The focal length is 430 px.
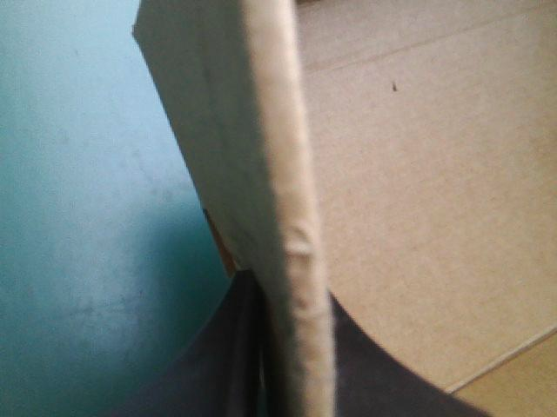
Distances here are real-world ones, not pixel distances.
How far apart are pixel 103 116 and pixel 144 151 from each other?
30 millimetres

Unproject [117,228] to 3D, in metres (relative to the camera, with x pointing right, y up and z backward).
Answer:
(-0.079, -0.021, -0.217)

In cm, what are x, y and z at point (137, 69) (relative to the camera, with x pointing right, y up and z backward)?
(-8.2, 7.1, -25.9)

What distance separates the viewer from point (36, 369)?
18.6 cm

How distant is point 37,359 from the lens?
0.19 metres

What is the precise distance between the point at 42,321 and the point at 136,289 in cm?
4.1

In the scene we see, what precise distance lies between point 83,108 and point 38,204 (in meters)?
0.06

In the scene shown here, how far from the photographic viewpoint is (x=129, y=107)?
24.7cm

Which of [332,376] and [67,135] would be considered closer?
[332,376]

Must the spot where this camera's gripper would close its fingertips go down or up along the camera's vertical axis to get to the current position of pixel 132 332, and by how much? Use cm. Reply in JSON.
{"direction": "down", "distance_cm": 3.7}

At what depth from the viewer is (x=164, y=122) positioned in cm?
25.1

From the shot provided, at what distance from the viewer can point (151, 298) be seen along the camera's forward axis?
0.696ft

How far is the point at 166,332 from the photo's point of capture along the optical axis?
210 millimetres

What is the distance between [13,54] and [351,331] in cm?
24.2

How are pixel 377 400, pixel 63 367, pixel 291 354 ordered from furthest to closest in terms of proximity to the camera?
pixel 63 367 → pixel 291 354 → pixel 377 400

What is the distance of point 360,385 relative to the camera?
0.07 metres

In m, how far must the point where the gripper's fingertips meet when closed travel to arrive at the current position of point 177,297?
0.11

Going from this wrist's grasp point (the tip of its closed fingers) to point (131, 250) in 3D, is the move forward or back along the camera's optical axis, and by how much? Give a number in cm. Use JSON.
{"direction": "forward", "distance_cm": 9.6}

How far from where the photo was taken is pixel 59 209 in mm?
211

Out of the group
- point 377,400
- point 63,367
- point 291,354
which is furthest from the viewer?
point 63,367

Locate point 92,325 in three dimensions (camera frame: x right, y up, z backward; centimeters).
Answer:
(-8.4, -6.4, -19.9)

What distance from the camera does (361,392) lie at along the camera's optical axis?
0.06 meters

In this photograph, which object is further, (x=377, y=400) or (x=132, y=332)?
(x=132, y=332)

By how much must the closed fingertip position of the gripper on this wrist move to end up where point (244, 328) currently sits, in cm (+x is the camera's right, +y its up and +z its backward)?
(-0.8, 0.3, 3.5)

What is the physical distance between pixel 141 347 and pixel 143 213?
0.07 meters
